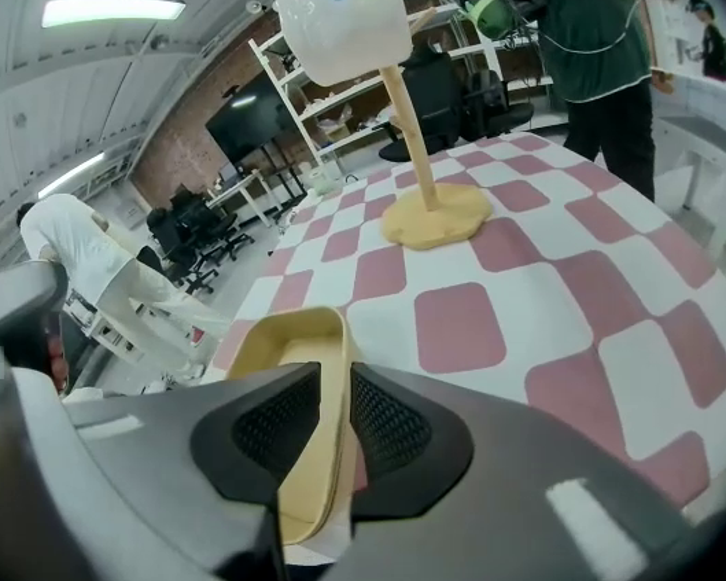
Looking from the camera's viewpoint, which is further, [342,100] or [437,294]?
[342,100]

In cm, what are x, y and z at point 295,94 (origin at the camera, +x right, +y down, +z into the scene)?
(-73.0, -230.8, 173.0)

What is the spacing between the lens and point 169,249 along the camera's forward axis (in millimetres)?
1740

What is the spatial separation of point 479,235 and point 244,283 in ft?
6.740

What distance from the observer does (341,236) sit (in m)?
0.352

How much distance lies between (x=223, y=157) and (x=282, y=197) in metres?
1.202

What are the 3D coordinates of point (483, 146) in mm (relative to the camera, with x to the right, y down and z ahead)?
(283, -312, 376)

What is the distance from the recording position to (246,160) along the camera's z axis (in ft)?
7.845

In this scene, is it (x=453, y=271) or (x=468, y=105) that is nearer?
(x=453, y=271)

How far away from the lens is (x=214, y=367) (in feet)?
0.793

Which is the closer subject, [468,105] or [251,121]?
[468,105]

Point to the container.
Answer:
(294, 355)

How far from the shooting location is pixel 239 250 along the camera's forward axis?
2.548 m

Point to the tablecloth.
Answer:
(607, 304)

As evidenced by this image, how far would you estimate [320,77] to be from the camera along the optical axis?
0.414 ft

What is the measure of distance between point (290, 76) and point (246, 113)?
2.606 feet

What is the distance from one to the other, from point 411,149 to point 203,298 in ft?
8.566

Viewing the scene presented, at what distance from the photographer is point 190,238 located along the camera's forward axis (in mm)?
2266

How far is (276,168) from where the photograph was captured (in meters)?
2.321
